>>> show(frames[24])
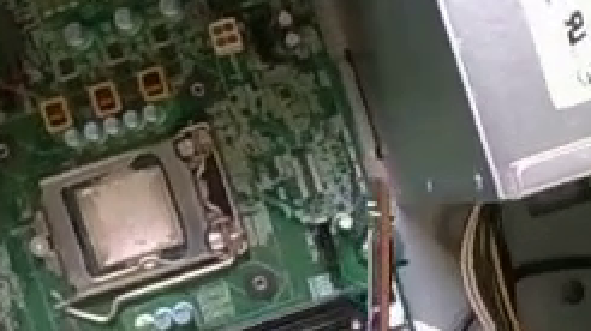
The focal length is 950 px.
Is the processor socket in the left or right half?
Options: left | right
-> left
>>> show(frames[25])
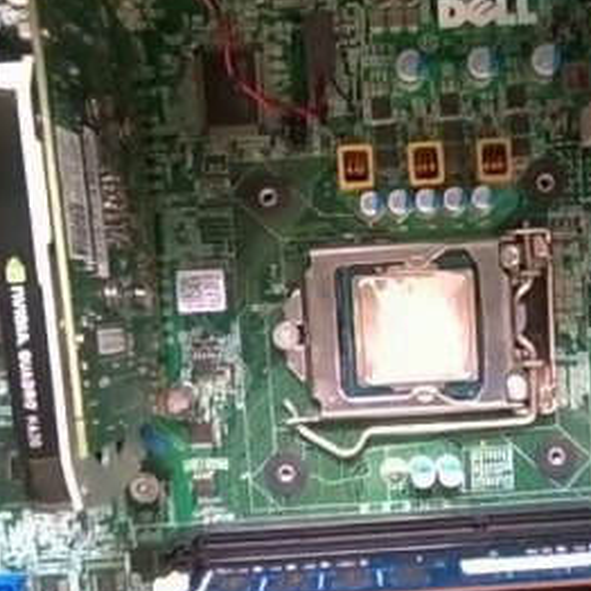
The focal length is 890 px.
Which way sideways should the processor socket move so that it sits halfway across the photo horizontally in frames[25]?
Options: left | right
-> left
